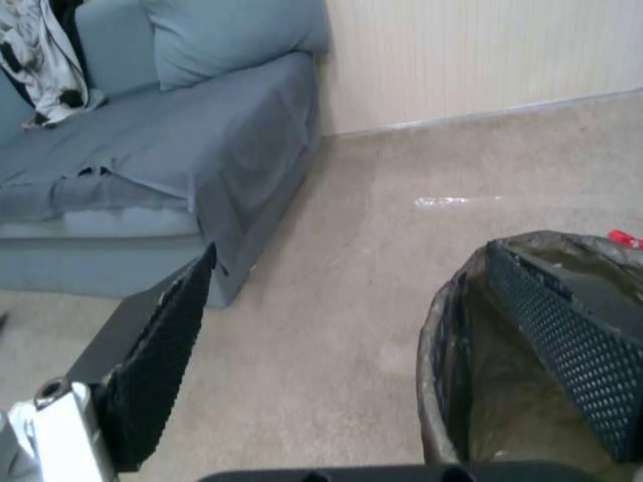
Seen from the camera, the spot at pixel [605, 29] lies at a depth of 994mm.
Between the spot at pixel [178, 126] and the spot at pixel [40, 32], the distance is 1050mm.
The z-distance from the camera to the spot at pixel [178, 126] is 856mm.
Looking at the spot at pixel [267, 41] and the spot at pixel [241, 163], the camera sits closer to the spot at pixel [241, 163].
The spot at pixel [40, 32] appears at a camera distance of 1373mm.
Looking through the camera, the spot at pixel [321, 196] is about 1086mm away.
